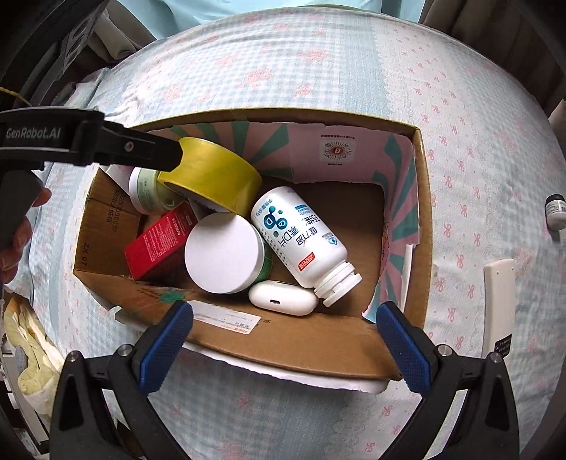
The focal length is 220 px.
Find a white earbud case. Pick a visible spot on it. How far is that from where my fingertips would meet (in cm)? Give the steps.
Where the fingertips would meet: pixel (284, 300), depth ≈ 12.9 cm
White earbud case: pixel (283, 297), depth ≈ 16.9 cm
Ahead = object depth - fingertip depth = 16.9 - 12.9 = 4.0 cm
Right of the fingertips ≈ 0.0 cm
Down from the fingertips ≈ 0.9 cm
Distance = √(ahead² + right² + down²) = √(4.0² + 0.0² + 0.9²) = 4.1 cm
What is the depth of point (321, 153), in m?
0.170
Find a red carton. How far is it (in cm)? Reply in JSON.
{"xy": [163, 241], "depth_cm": 19.9}
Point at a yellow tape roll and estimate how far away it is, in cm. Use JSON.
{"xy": [212, 173], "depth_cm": 15.7}
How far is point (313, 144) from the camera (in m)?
0.160
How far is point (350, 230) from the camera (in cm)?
20.5
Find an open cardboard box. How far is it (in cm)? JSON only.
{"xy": [423, 226], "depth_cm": 10.8}
